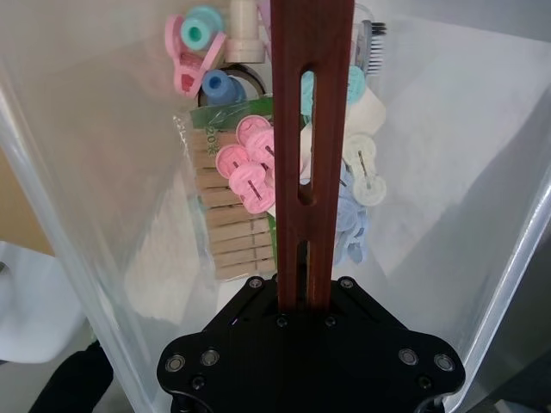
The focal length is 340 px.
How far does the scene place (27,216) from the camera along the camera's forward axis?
1.260 ft

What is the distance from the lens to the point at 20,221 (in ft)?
1.266

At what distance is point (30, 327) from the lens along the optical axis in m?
0.674

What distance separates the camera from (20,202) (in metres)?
0.375

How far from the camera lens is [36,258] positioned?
581 mm

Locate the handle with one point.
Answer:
(310, 129)

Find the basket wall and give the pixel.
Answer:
(104, 172)
